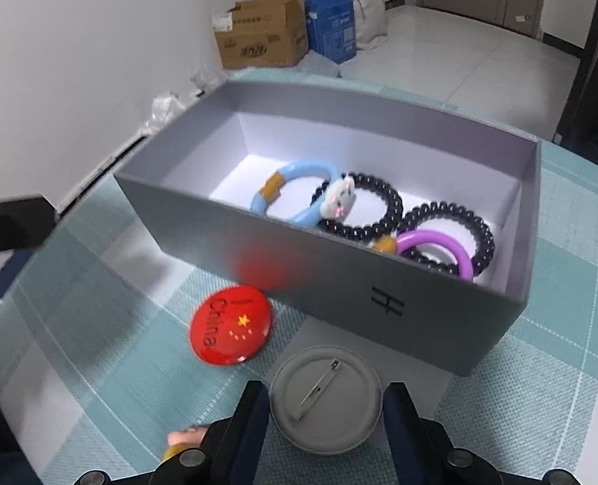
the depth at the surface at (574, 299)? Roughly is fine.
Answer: ~14 cm
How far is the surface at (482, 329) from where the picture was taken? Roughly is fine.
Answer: ~10 cm
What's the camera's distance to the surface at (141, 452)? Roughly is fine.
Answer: ~12 cm
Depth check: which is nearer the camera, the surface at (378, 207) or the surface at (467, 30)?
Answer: The surface at (378, 207)
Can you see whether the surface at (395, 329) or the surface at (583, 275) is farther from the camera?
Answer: The surface at (583, 275)
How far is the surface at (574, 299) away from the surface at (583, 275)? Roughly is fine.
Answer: ~2 cm
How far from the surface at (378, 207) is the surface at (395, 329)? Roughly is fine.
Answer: ~9 cm
